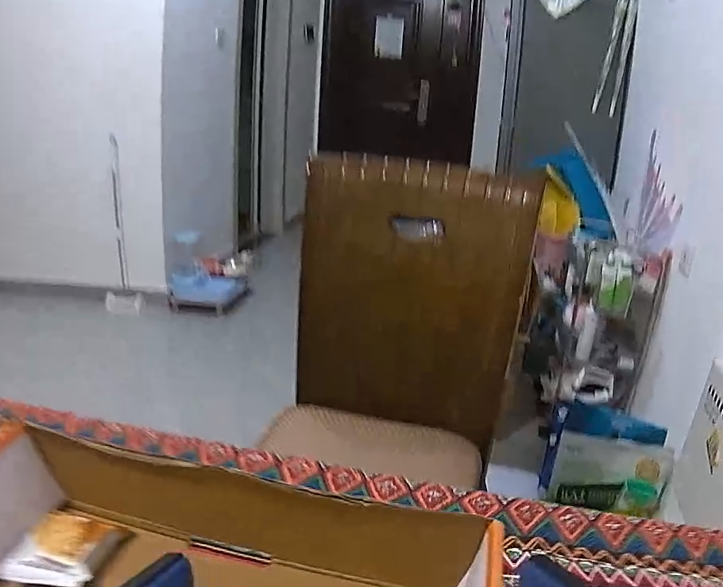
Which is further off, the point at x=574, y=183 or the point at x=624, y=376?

the point at x=574, y=183

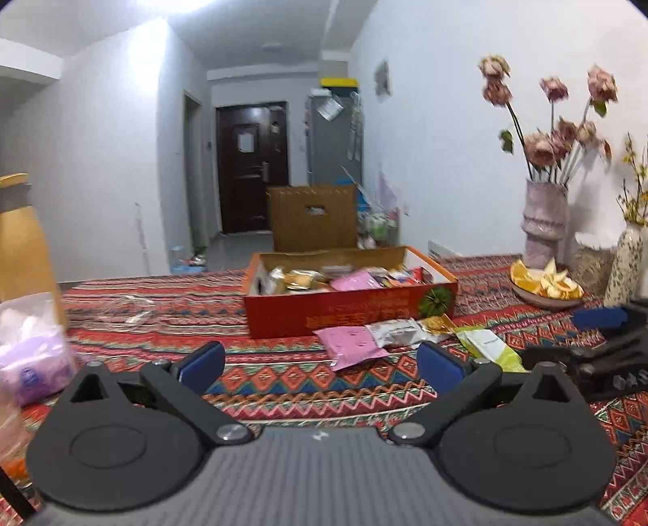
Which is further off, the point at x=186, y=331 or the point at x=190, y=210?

the point at x=190, y=210

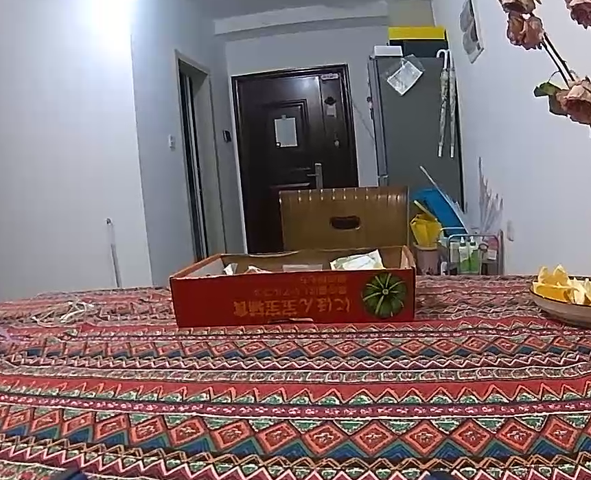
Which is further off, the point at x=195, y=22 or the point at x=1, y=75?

the point at x=195, y=22

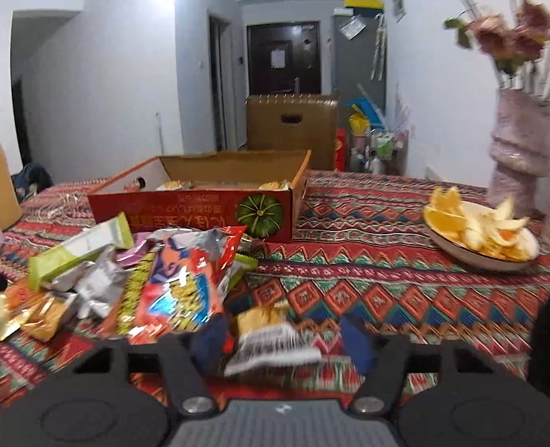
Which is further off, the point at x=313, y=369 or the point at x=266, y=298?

the point at x=266, y=298

